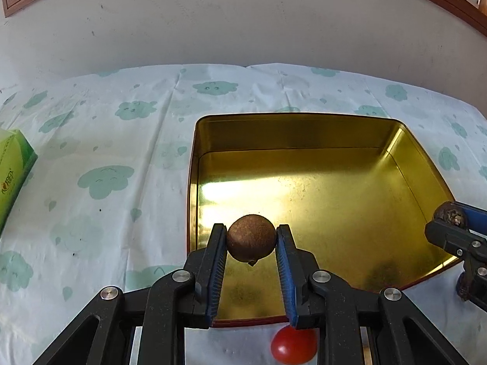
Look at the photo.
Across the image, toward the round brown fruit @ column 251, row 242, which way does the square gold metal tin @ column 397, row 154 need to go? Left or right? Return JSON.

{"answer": "left"}

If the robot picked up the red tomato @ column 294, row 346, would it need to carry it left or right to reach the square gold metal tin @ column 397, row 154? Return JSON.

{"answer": "right"}

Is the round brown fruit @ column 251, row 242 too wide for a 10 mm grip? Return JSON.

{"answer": true}

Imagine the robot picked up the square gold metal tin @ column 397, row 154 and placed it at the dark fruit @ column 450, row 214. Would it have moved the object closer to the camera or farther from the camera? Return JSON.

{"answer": "closer"}

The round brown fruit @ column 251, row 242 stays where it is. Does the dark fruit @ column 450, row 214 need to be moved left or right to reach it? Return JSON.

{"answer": "left"}

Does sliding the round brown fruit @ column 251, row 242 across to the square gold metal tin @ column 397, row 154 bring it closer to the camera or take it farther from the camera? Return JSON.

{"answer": "farther"}

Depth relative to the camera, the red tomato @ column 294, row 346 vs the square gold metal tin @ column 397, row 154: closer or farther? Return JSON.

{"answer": "closer"}

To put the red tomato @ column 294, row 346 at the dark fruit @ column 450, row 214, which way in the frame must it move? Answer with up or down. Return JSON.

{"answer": "up"}

